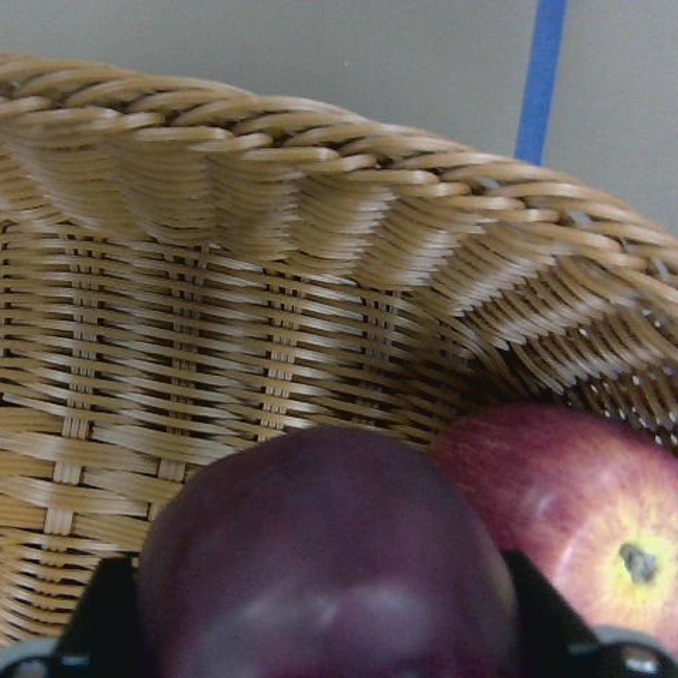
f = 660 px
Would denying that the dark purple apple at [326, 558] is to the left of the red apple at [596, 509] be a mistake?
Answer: yes
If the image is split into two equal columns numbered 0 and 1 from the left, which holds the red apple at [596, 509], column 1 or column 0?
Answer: column 1
